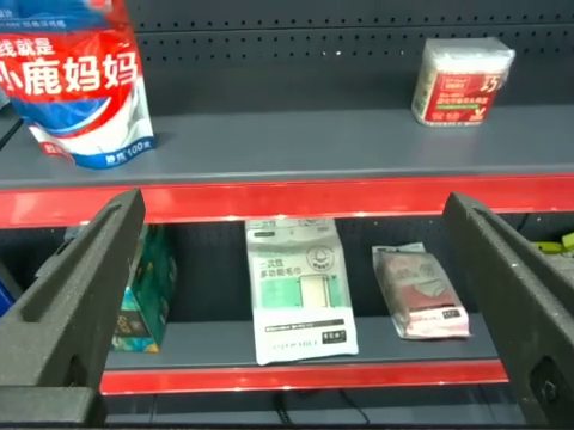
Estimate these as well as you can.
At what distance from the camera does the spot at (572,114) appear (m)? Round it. about 0.49 meters
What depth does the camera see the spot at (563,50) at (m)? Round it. about 0.65 meters
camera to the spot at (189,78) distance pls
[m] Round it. about 0.59 meters
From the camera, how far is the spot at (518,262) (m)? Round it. about 0.10 meters
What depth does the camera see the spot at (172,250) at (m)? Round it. about 0.82 meters
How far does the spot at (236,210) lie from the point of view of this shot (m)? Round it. about 0.40 meters
